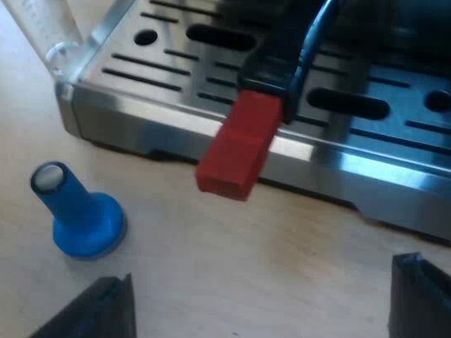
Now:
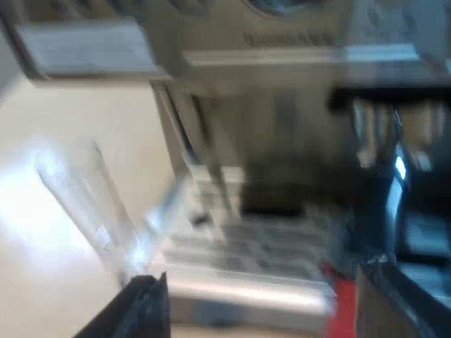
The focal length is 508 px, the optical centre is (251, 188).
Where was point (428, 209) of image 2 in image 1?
[385, 58]
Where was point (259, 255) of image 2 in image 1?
[201, 87]
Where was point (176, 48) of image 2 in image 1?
out of view
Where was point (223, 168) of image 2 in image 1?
out of view
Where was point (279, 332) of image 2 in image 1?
hidden
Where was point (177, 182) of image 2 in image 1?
[131, 0]
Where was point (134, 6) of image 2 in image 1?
out of view
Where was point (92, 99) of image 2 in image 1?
out of view
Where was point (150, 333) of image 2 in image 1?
on the gripper
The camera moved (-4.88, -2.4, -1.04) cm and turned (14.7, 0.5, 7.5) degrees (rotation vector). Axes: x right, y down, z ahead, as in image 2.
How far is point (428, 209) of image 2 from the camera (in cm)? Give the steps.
In image 1: (385, 58)
Lens distortion: small
Corrected for the turn = (385, 58) rotated by (-14.7, -0.5, -7.5) degrees = (367, 176)
Parallax in x = 367 - 428 = -61 px
Pixels from centre = 367 - 251 = 116 px
Depth = (focal length * move right - pixels from centre * move ahead) / parallax = (508 * (-4.88) - 116 * (-1.04)) / (-61) = (-2479.04 - (-120.64)) / (-61) = -2358.4 / (-61) = 38.7 cm
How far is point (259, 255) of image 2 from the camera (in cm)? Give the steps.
In image 1: (201, 87)
Lens distortion: small
Corrected for the turn = (201, 87) rotated by (-14.7, -0.5, -7.5) degrees = (193, 226)
Parallax in x = 193 - 259 = -66 px
Pixels from centre = 193 - 251 = -58 px
Depth = (focal length * move right - pixels from centre * move ahead) / parallax = (508 * (-4.88) - (-58) * (-1.04)) / (-66) = (-2479.04 - 60.32) / (-66) = -2539.36 / (-66) = 38.5 cm
